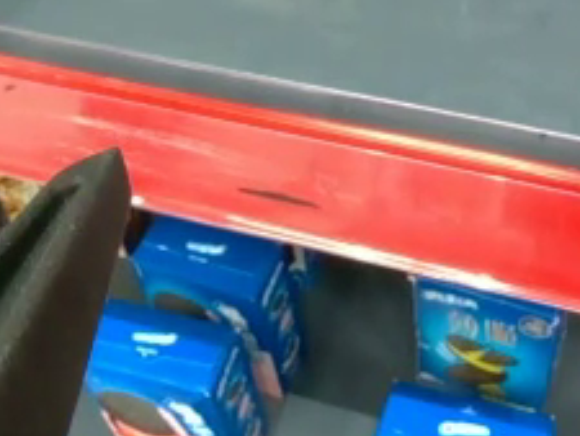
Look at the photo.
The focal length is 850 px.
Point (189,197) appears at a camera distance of 0.275m.
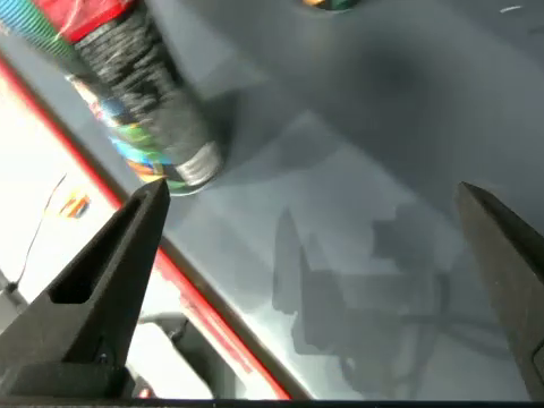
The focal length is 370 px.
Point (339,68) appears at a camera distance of 0.301m.
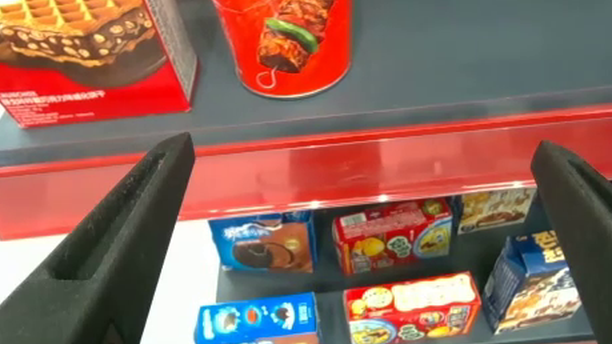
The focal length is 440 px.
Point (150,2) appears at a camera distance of 0.192m.
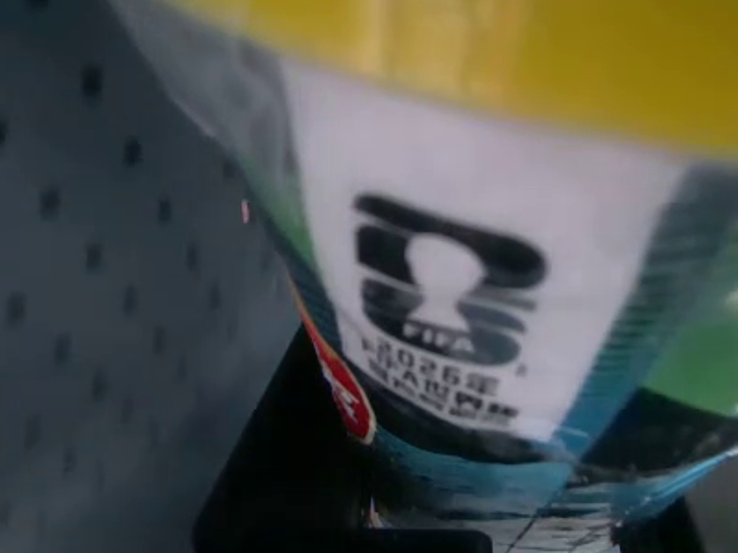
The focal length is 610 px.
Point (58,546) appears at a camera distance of 0.250m.
